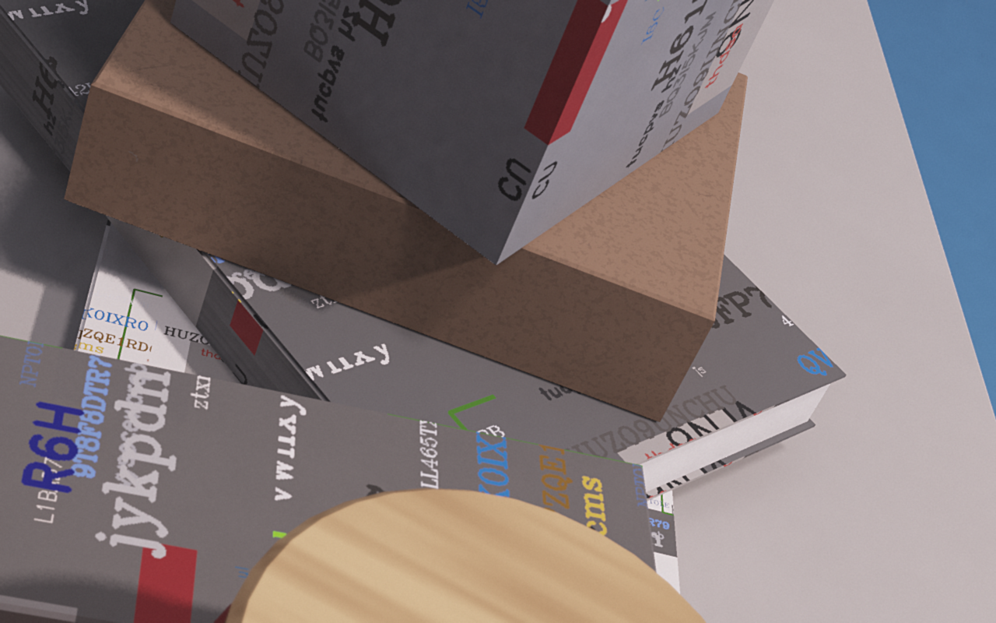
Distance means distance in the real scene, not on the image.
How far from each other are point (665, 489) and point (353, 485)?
157mm

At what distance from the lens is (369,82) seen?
0.452 m

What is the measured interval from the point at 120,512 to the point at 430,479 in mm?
62

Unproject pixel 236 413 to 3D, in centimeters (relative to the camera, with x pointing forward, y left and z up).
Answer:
(36.8, 5.0, -1.9)

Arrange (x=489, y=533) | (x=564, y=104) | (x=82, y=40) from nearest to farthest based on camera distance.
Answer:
(x=489, y=533)
(x=564, y=104)
(x=82, y=40)

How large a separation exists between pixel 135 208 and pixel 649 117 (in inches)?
5.05

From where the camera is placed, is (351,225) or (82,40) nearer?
(351,225)

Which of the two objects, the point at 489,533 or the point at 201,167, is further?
the point at 201,167

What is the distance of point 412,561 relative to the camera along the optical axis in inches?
10.95

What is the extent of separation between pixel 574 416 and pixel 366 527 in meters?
0.206

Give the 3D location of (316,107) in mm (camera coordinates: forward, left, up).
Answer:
(465, 43, 49)

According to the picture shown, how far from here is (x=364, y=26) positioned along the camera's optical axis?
0.446 m

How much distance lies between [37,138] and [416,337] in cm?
13.8

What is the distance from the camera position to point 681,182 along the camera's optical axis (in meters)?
0.504

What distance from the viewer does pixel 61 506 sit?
338 mm

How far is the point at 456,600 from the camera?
27.5 centimetres

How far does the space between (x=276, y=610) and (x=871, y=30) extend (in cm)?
54.1

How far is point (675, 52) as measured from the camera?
0.465m

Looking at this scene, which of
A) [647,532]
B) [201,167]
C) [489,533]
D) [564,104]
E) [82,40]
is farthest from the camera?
[82,40]

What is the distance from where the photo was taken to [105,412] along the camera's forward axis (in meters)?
0.357

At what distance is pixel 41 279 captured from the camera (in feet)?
1.663

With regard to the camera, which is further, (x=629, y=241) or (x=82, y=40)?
(x=82, y=40)

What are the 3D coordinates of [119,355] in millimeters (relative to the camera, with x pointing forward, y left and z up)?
(477, 93, -11)
